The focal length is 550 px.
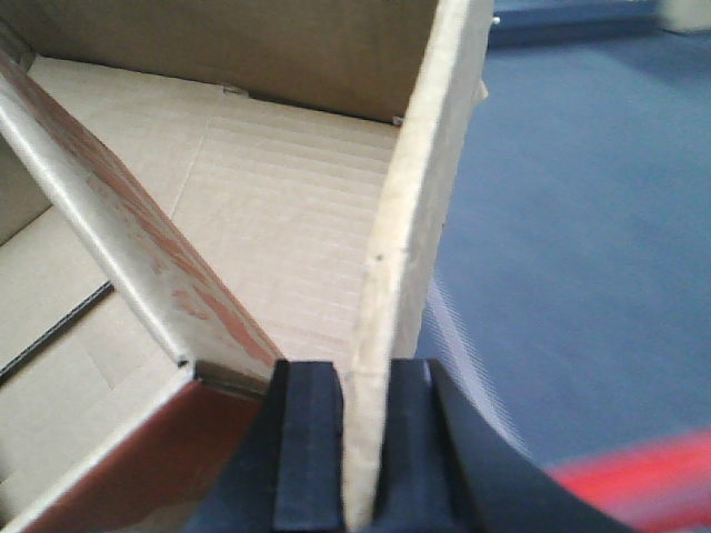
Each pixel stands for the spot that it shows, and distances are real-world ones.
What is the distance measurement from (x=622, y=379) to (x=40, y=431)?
0.472m

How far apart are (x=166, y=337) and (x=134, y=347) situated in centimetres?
21.4

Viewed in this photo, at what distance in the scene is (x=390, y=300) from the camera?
0.109 meters

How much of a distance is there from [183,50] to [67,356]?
7.89 inches

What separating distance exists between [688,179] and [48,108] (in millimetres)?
778

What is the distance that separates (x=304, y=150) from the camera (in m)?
0.335

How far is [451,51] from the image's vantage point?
0.133 metres

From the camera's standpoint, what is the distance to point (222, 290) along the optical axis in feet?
0.817

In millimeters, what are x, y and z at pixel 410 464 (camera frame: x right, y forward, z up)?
(9, 86, -34)

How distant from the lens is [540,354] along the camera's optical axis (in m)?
0.549

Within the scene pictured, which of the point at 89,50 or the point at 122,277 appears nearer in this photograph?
the point at 122,277

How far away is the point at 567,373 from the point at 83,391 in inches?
16.53

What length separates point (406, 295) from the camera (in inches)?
4.59

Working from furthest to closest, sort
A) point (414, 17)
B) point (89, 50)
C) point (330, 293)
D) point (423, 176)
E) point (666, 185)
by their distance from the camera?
point (666, 185) → point (89, 50) → point (330, 293) → point (414, 17) → point (423, 176)

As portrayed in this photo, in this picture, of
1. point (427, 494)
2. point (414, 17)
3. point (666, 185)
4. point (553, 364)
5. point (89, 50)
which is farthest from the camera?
point (666, 185)

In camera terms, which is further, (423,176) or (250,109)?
(250,109)

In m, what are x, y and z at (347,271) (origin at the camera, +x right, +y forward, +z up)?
(-0.005, 0.312, -0.013)

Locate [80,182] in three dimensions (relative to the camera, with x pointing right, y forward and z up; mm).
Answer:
(-74, 149, 18)

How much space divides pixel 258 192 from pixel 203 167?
5.0cm

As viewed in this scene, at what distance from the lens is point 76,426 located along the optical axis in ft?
0.965

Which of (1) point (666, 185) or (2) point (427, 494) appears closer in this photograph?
(2) point (427, 494)

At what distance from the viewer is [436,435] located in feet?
0.306

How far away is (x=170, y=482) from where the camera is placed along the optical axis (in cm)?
14.5
